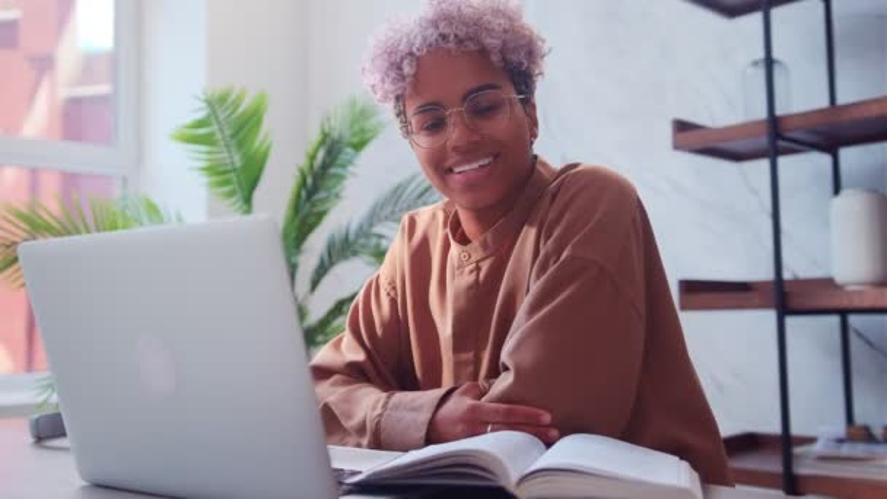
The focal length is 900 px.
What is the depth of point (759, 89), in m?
2.016
